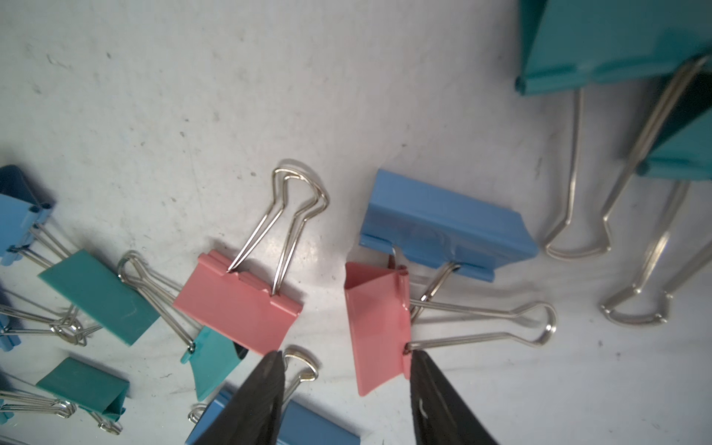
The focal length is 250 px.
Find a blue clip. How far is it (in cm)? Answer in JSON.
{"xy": [443, 227], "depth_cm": 7.8}
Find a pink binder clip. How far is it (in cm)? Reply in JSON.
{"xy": [376, 288], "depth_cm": 9.7}
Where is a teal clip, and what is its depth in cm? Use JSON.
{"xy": [82, 385], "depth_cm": 17.1}
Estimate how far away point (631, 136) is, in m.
0.072
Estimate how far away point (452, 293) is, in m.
0.104
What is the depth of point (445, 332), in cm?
11.2
